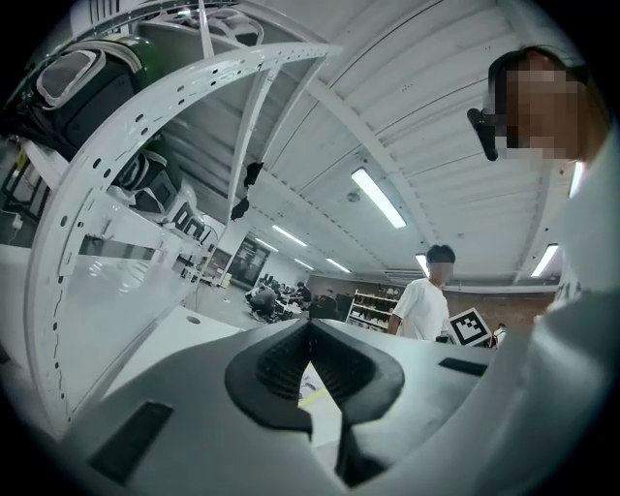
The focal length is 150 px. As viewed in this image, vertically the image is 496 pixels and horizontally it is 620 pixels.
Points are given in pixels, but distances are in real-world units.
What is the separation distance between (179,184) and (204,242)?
2274 mm

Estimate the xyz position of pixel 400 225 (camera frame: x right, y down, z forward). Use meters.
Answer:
(1.428, -0.360, 2.035)

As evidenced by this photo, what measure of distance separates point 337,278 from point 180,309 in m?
6.07

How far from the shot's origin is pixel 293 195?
3.02 meters

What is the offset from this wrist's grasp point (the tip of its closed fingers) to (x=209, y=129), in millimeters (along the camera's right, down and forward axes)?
(-400, -528, 308)

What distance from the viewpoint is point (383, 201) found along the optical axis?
1.79 metres

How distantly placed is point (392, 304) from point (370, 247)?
1852mm

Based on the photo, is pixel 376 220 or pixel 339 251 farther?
pixel 339 251

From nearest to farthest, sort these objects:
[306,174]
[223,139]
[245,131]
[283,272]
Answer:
[245,131], [223,139], [306,174], [283,272]

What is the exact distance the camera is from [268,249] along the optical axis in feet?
16.68

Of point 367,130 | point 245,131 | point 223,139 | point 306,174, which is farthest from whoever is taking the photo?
point 306,174

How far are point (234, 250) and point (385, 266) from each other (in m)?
5.10

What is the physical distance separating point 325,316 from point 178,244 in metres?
1.61

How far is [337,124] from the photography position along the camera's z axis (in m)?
1.42

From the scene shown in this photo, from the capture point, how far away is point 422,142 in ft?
3.83

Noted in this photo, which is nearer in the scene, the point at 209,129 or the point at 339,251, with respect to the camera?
the point at 209,129

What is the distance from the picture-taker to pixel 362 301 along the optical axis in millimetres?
4756

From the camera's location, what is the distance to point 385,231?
2909 millimetres

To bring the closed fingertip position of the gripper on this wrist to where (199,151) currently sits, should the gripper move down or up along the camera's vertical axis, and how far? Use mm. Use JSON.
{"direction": "up", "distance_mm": 551}

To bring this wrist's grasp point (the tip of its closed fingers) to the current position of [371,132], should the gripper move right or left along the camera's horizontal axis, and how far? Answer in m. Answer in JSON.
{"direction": "right", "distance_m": 0.710}

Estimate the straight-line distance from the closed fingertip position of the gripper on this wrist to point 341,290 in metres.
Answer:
6.08

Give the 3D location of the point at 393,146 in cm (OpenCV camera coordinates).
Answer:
(101.3, -120.9, 138.3)

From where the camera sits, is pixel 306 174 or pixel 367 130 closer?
pixel 367 130

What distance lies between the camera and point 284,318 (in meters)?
3.03

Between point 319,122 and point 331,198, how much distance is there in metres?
1.40

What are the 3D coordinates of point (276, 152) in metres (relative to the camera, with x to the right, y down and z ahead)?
(-0.529, -1.598, 2.151)

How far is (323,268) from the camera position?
5894 mm
